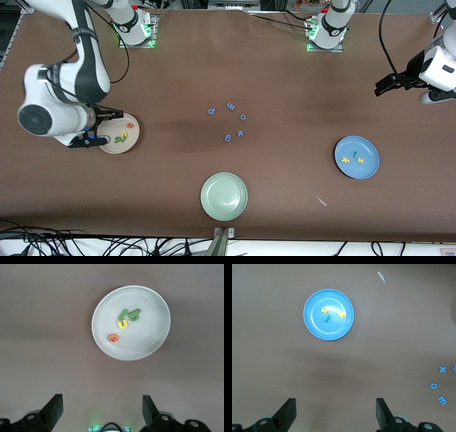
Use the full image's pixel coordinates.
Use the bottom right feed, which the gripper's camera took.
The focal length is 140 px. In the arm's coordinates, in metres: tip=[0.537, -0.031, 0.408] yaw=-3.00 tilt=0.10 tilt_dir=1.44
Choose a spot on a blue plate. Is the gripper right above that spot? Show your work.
Blue plate: at (319, 328)
Spot straight below the gripper: (345, 346)
Error right in the image ≈ -0.101 m
Error up in the image ≈ 0.075 m
Image right, in the arm's axes = (cos(yaw), sin(yaw)) = (cos(-3.00), sin(-3.00)) = (-0.990, -0.141)
Image up, in the arm's axes = (-sin(yaw), cos(yaw)) = (0.141, -0.990)
Move = error right × image right + error up × image up = -0.101 × (-0.990, -0.141) + 0.075 × (0.141, -0.990) = (0.111, -0.060) m
Goal = tip + move = (0.537, -0.031) + (0.111, -0.060) = (0.648, -0.091) m
Distance to move = √(0.111² + (-0.060)²) = 0.126 m
Lined up (within 0.02 m)? 0.126 ≥ 0.02, so no
